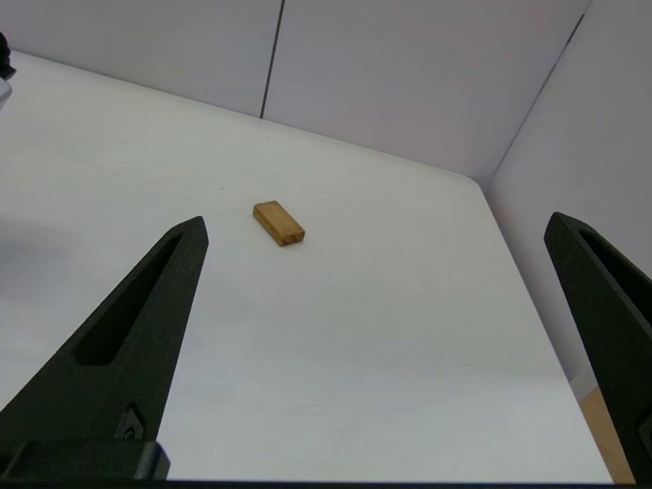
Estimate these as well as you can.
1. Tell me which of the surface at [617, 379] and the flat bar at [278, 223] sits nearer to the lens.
The surface at [617, 379] is closer.
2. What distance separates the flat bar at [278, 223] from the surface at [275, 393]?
Looks like 195 mm.
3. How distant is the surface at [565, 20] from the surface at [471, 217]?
I'd say 280 mm.
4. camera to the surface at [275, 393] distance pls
It's 320 mm away.
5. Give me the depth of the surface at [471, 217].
That's 612 mm.
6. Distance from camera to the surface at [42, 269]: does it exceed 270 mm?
yes
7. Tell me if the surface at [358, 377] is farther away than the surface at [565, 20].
no
